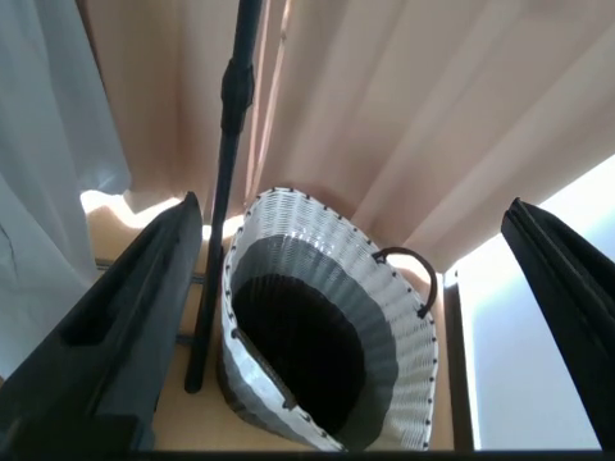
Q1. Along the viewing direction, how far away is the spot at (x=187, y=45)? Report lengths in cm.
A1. 74.0 cm

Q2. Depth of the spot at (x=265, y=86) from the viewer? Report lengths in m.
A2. 0.811 m

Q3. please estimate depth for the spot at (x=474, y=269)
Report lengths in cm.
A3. 113.0 cm

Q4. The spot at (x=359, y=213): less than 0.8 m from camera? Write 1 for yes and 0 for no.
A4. 0

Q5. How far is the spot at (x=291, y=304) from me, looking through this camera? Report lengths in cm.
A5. 102.0 cm

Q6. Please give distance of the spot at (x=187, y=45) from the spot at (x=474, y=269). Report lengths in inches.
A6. 35.0 in

